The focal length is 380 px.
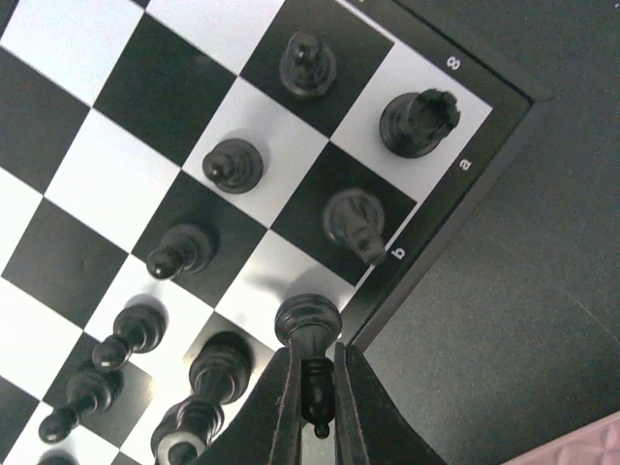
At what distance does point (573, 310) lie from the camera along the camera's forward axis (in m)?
0.129

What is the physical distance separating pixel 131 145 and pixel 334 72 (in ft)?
0.206

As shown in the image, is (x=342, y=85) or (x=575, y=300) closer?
(x=342, y=85)

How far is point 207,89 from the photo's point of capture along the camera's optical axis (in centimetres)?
10.8

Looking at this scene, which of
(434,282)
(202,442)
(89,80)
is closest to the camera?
(202,442)

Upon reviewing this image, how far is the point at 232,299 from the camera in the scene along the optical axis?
0.389ft

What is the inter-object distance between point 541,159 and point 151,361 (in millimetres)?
143

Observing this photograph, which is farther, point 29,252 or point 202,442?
point 29,252

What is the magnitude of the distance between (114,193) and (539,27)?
139 millimetres

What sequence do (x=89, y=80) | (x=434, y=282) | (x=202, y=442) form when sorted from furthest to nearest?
(x=434, y=282) → (x=89, y=80) → (x=202, y=442)

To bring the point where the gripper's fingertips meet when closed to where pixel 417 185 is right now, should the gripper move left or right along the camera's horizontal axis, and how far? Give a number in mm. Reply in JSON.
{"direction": "right", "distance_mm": 29}

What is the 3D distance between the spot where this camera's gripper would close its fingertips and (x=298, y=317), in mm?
18

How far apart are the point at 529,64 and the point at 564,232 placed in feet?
0.182

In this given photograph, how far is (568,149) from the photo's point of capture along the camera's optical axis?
0.120 m

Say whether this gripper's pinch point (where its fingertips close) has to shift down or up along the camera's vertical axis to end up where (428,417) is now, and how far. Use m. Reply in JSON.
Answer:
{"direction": "down", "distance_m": 0.035}

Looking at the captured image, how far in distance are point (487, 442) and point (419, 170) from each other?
0.107m

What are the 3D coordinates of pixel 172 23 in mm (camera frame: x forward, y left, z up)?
(105, 37, 59)

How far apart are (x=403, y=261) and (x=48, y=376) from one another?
0.405ft

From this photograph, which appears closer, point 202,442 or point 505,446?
point 202,442

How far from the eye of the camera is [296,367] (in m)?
0.080

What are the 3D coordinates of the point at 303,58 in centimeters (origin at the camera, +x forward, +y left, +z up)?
(8.5, 0.1, 4.0)

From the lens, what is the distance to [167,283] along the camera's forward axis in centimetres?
11.9

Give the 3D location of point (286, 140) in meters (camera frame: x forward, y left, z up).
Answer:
(0.109, 0.006, 0.027)

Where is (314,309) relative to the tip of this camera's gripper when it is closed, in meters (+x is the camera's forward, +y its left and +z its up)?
(0.015, 0.000, 0.011)

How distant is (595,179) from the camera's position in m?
0.121

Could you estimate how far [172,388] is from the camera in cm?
12.5

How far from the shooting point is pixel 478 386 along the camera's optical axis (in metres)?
0.136
